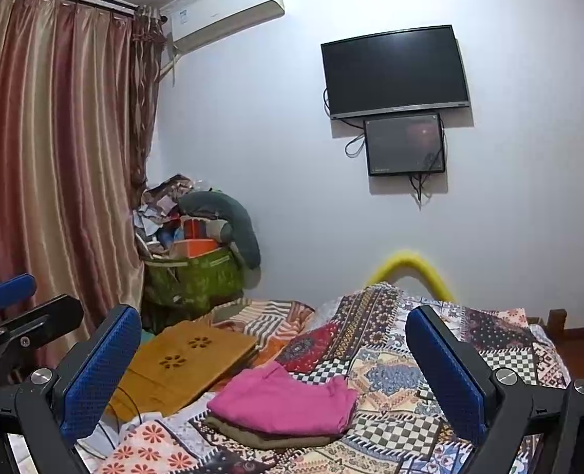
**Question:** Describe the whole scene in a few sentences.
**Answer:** A bed or similar surface covered in patchwork-style patterned fabric sits in a room with pale walls, with folded pink and olive-brown cloth items lying on it. Striped curtains hang on the left near an air conditioner and a green container piled with things, while two dark screens are mounted on the wall. Black gripper fingers with blue pads reach in from both sides.

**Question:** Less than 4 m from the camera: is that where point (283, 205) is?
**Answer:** Yes.

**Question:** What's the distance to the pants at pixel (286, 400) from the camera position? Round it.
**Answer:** 0.5 m.

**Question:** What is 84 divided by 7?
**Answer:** 12

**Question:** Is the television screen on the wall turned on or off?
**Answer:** It looks off.

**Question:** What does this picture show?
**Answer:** A robotic gripper faces folded cloth items on a surface covered with patterned fabric, in a room with curtains and wall-mounted screens.

